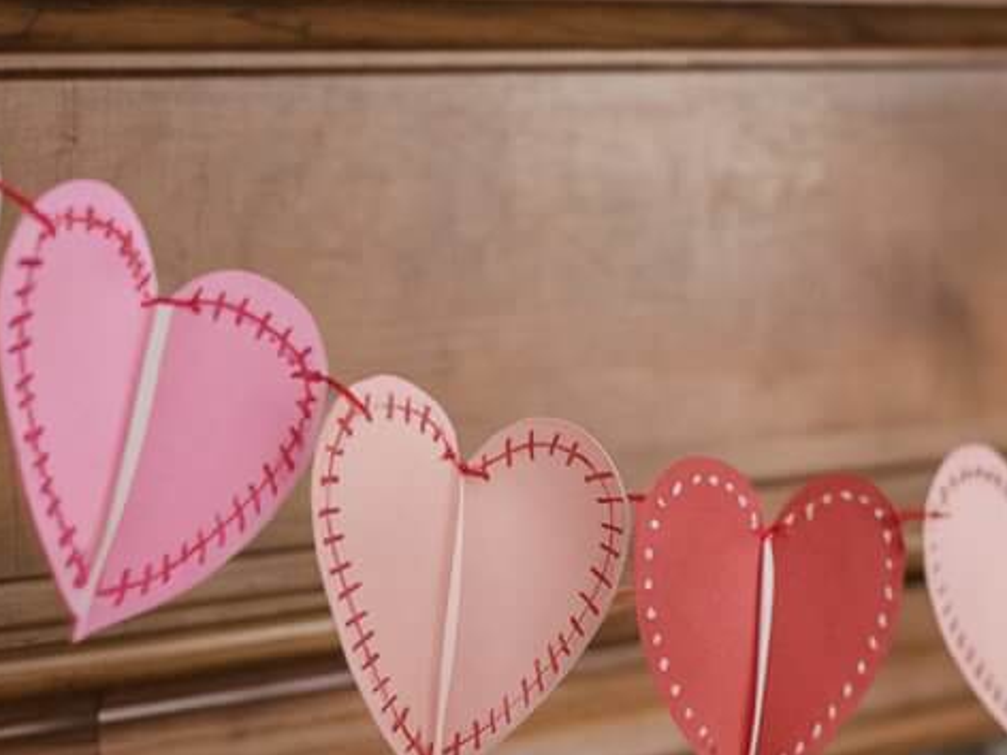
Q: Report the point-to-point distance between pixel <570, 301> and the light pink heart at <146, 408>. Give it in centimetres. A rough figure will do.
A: Estimated: 23 centimeters.
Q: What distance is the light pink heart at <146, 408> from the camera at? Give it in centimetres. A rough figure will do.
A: I'd estimate 81 centimeters.
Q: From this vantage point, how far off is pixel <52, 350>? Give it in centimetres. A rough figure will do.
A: 80 centimeters from the camera.
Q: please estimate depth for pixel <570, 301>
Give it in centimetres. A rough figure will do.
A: About 101 centimeters from the camera.
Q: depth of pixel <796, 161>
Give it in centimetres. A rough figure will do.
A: 106 centimeters from the camera.
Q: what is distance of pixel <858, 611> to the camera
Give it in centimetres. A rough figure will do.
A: 91 centimeters.
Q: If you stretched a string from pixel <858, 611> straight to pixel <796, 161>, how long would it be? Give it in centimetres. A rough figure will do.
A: That's roughly 20 centimeters.
